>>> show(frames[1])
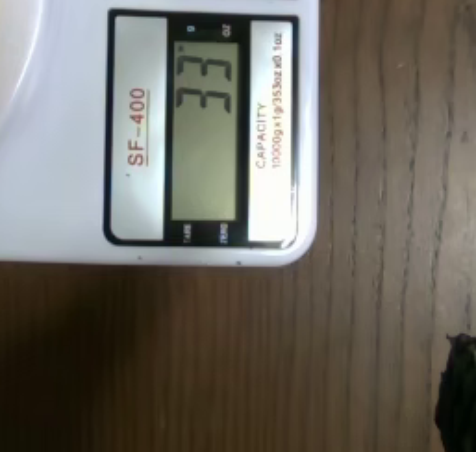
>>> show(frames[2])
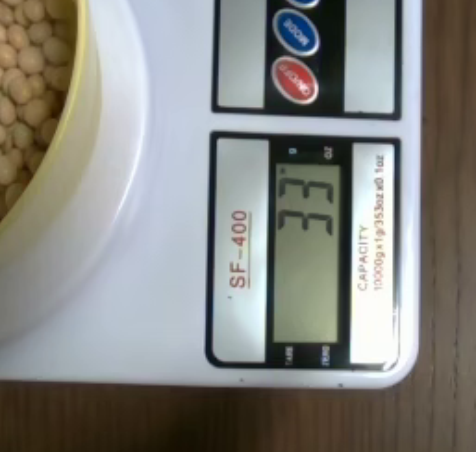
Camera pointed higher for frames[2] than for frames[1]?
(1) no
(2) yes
2
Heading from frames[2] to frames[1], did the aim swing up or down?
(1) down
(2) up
1
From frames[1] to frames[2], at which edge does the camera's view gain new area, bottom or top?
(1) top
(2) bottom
1
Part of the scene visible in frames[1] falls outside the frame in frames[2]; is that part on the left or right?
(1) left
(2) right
2
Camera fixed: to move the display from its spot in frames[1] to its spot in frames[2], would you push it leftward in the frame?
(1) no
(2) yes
1
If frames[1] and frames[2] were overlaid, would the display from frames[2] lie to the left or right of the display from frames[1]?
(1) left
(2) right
2
